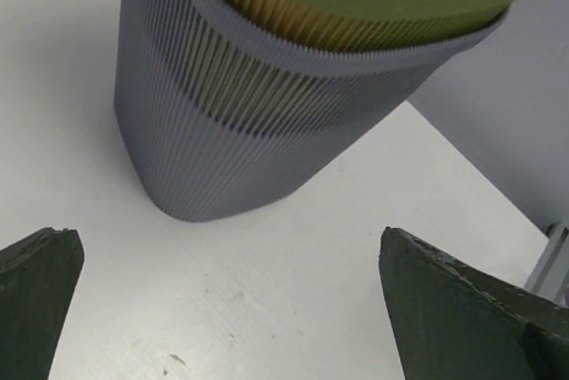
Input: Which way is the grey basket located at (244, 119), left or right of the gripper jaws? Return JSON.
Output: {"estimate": "right"}
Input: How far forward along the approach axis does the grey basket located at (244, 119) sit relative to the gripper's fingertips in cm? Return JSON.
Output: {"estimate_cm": 18.9}
